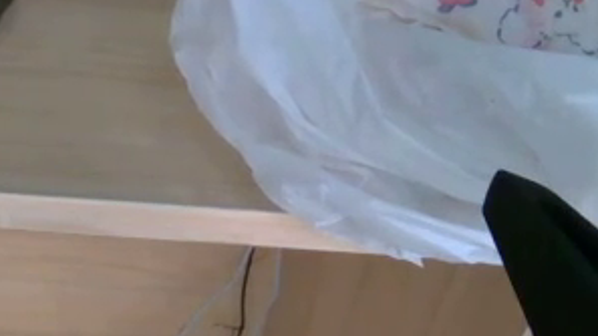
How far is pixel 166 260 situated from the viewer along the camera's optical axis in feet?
2.75

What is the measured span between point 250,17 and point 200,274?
650 millimetres

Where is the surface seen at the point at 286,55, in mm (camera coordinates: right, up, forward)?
(-5, 41, 246)

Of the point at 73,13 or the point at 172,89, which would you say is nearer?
the point at 172,89

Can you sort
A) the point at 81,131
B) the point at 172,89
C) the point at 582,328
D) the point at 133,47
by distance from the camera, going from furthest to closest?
the point at 133,47 → the point at 172,89 → the point at 81,131 → the point at 582,328

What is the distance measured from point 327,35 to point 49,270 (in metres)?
0.70

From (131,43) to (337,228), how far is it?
195 millimetres

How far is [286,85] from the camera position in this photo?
0.803 ft

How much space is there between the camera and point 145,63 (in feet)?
1.16

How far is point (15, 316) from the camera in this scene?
2.836ft

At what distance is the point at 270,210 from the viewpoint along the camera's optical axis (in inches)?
9.98

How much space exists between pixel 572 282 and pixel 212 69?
0.19 meters

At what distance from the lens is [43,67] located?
33.3 cm

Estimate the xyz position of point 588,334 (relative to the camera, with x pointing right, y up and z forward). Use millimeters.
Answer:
(42, -25, 104)

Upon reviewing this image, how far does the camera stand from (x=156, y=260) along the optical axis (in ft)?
2.74

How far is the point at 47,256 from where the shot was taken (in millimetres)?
812

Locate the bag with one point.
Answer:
(490, 47)

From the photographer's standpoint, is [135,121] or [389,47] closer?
[389,47]
